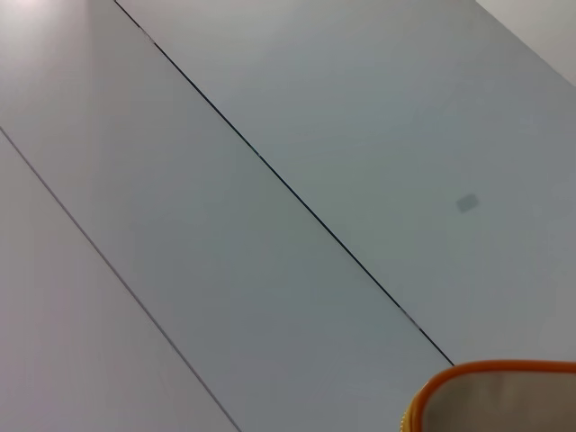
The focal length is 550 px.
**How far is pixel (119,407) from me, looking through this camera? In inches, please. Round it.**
approx. 20 in

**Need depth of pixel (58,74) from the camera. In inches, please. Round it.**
approx. 31 in

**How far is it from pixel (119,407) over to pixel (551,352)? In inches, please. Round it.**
approx. 23 in

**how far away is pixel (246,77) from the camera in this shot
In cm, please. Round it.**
approx. 90 cm

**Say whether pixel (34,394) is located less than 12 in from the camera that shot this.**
no

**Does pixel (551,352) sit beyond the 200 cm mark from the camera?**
no

